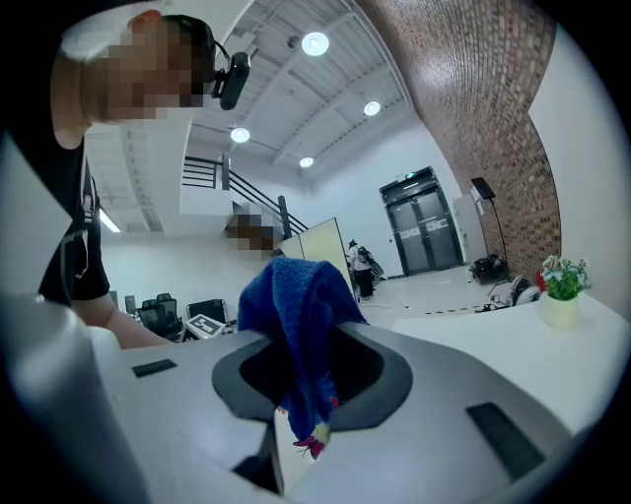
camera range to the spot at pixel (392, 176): 4.52 m.
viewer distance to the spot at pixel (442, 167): 3.42 m.
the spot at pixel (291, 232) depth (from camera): 4.14 m.
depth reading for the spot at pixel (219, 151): 4.23 m.
